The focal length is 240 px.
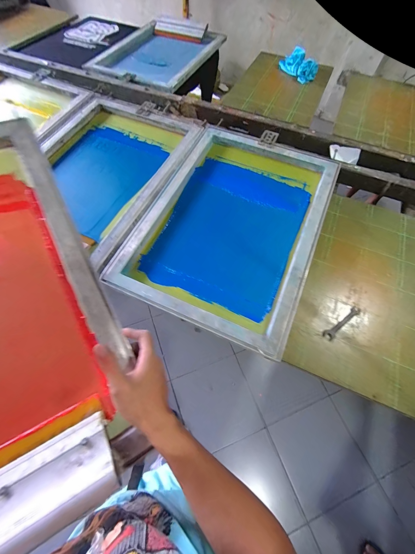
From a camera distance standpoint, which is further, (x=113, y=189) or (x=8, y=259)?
(x=113, y=189)

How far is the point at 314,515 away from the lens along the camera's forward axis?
1.099m

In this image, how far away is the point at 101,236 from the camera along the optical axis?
686mm

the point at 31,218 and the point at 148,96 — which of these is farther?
the point at 148,96

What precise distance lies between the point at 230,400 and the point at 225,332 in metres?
0.975

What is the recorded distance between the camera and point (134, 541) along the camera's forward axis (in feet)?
0.828

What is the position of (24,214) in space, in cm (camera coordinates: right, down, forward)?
(-34.4, -11.7, 45.2)

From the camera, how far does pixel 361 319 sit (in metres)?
0.600

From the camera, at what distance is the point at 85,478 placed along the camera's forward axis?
306 mm

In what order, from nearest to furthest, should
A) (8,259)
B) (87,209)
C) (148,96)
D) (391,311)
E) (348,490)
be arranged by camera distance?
(8,259)
(391,311)
(87,209)
(148,96)
(348,490)

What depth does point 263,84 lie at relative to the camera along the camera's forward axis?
3.676 ft

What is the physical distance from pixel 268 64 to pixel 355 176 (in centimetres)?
86.6

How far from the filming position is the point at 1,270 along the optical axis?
0.414 metres

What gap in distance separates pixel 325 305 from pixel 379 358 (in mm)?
162

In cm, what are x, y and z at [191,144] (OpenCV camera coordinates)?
(-5.5, -45.4, 82.3)

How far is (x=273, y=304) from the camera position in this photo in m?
0.601

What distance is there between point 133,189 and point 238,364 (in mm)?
1102

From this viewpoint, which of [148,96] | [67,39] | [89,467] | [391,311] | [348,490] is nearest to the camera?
[89,467]

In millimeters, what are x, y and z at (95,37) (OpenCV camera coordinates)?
(-637, -1368, 1374)

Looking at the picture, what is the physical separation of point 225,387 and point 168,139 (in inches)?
51.88

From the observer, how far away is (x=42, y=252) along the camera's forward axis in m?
0.441

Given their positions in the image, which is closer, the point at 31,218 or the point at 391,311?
the point at 31,218

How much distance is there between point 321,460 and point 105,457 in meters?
1.310
